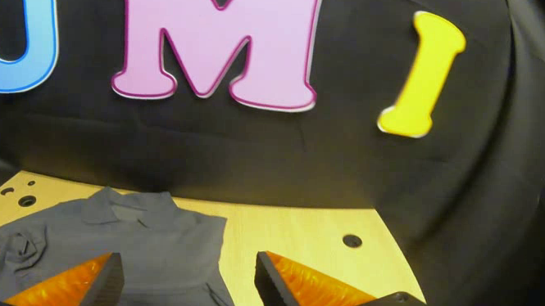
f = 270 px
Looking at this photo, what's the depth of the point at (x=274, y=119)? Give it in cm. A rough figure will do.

Looking through the camera, the point at (x=274, y=119) is about 50cm away.

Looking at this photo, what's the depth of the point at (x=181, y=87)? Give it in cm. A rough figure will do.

Looking through the camera, the point at (x=181, y=87) is about 43cm away.

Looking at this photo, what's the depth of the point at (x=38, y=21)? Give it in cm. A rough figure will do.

Looking through the camera, the point at (x=38, y=21) is about 27cm away.

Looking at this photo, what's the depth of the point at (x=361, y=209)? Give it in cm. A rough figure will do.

Looking through the camera, the point at (x=361, y=209) is about 77cm away.

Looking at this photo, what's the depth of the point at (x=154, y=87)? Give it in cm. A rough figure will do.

Looking through the camera, the point at (x=154, y=87) is about 41cm away.

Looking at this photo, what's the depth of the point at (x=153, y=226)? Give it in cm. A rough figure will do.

Looking through the camera, the point at (x=153, y=226) is about 53cm away.

